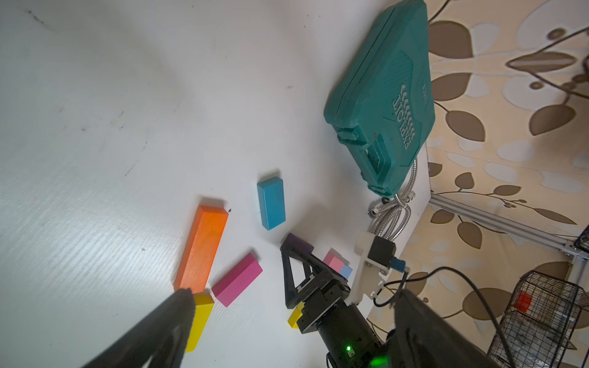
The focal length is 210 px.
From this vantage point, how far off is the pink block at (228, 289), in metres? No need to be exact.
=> 0.25m, roughly.
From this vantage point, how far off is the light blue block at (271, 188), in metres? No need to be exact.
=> 0.25m, roughly.
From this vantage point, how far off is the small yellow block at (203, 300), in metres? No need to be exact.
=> 0.24m, roughly.
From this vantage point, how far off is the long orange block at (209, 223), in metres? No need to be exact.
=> 0.21m, roughly.
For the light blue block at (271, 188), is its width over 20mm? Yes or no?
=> yes
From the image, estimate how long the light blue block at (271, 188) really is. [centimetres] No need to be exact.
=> It comes to about 6cm.
